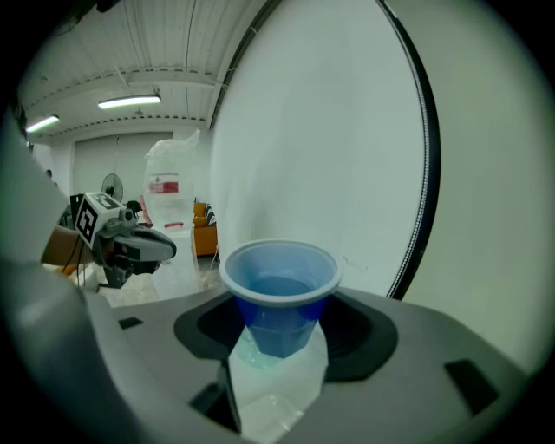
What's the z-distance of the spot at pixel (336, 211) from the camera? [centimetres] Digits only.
20.4
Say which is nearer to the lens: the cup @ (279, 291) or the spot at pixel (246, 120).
cup @ (279, 291)
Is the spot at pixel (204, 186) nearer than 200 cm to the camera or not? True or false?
False
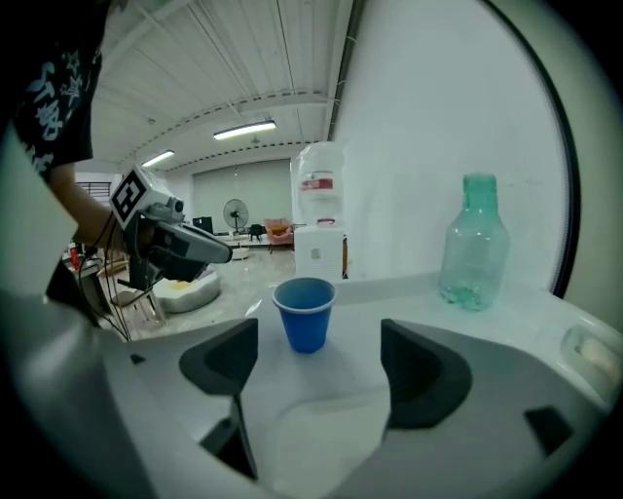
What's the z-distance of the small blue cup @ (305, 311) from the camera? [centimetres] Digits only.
13.5
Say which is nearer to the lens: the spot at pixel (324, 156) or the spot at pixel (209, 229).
spot at pixel (324, 156)
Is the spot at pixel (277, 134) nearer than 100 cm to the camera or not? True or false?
False
